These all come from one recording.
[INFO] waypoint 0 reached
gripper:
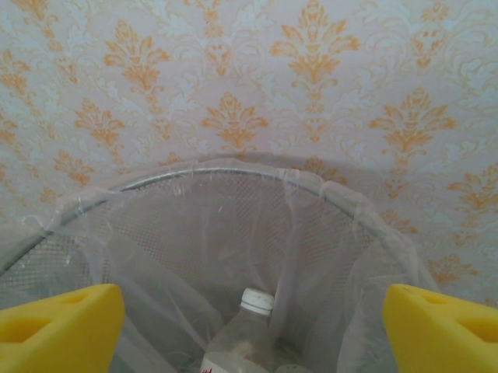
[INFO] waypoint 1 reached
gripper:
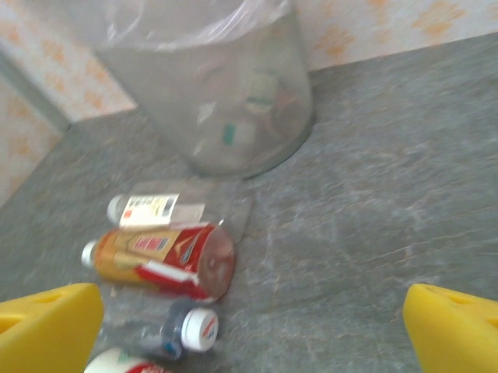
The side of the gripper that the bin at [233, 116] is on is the left.
